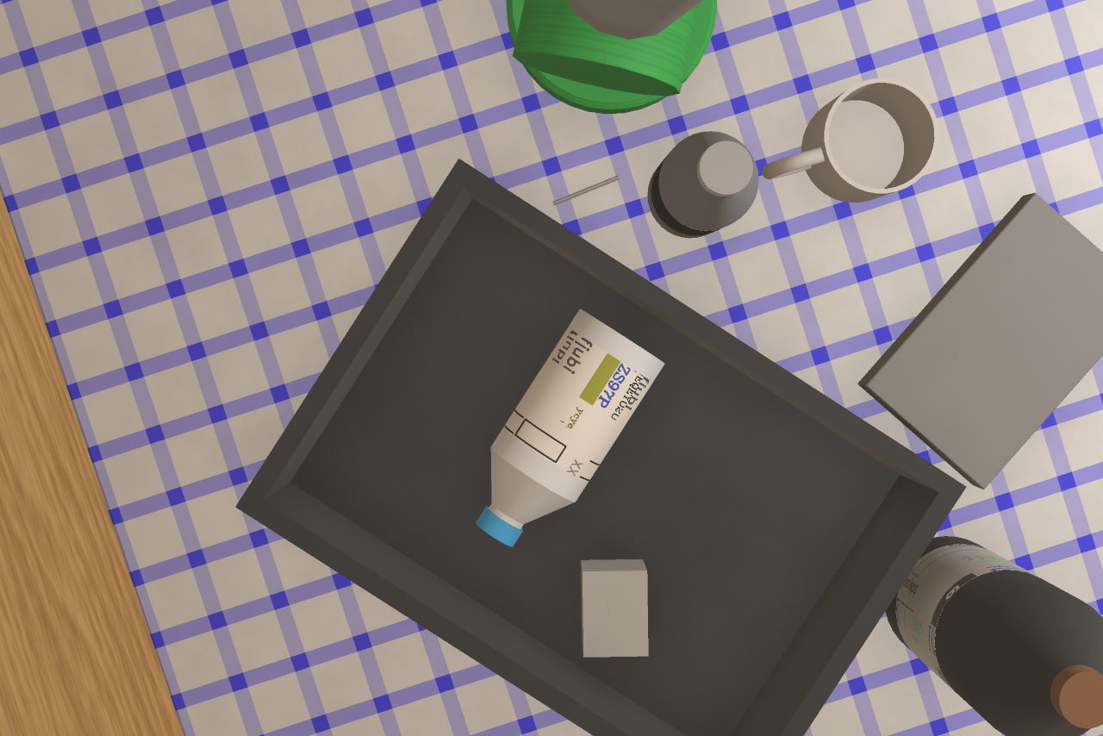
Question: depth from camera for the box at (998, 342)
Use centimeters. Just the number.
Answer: 116.2

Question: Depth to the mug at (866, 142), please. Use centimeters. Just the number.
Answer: 118.5

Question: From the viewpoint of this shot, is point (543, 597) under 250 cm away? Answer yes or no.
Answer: Yes

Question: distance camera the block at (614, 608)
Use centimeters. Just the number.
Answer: 114.4

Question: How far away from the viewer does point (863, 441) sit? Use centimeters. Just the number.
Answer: 107.6

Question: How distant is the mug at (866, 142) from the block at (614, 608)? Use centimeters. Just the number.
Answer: 36.4

